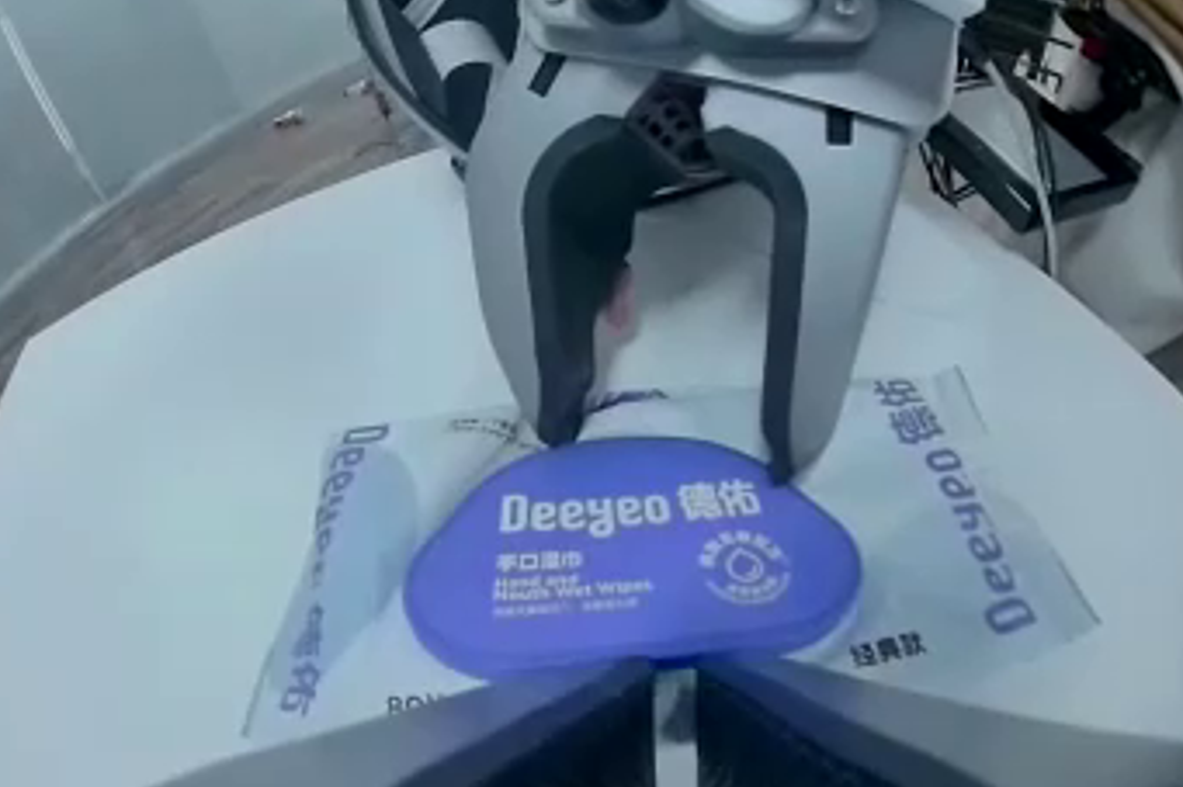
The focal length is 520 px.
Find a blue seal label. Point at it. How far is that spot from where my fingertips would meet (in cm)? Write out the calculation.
Where the fingertips would meet: pixel (706, 649), depth ≈ 11.0 cm
Blue seal label: pixel (612, 546), depth ≈ 14.6 cm
Forward = object depth - fingertip depth = 14.6 - 11.0 = 3.6 cm
Right of the fingertips ≈ -2.5 cm
Down from the fingertips ≈ -1.4 cm
Distance = √(forward² + right² + down²) = √(3.6² + (-2.5)² + (-1.4)²) = 4.6 cm
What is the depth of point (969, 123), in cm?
25.4
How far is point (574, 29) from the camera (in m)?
0.109
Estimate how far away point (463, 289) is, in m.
0.231
